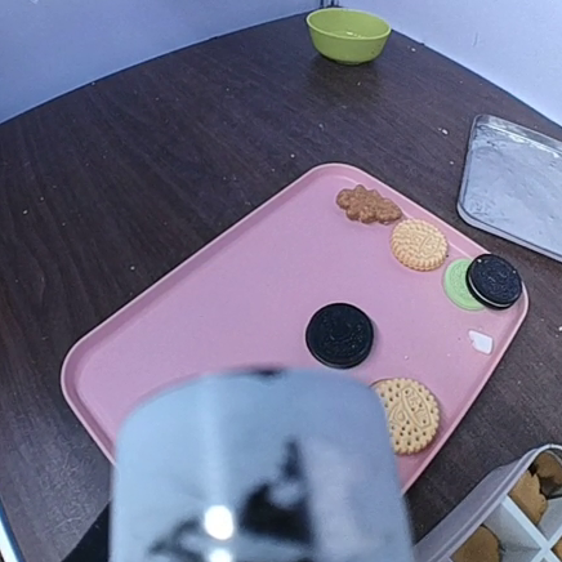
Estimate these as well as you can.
### Suppose the image is mirrored so that its left and right trade places. Is the black sandwich cookie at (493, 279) then on the left or right side?
left

### Were the black sandwich cookie moved across to the gripper's other side, would it appear right of the gripper in the image?
no

